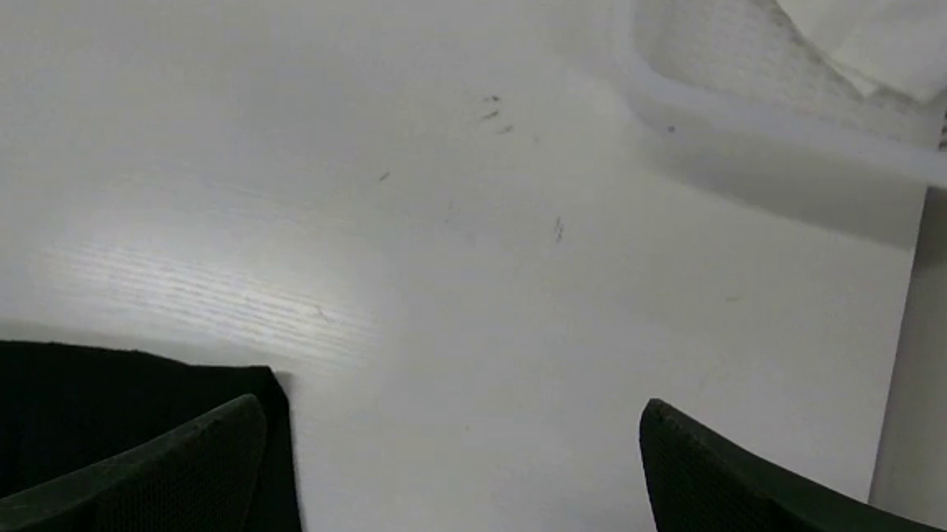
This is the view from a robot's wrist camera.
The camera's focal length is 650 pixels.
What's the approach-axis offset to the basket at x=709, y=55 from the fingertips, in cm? About 33.5 cm
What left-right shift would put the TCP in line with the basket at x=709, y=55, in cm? 15.9 cm to the right
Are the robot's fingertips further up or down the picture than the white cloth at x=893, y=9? Down
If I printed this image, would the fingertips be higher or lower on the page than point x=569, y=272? Lower
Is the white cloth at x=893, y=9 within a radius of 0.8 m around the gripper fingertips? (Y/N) Y
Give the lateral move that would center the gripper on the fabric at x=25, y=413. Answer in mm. 263 mm to the left
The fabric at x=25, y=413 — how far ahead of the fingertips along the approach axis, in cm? About 12.4 cm
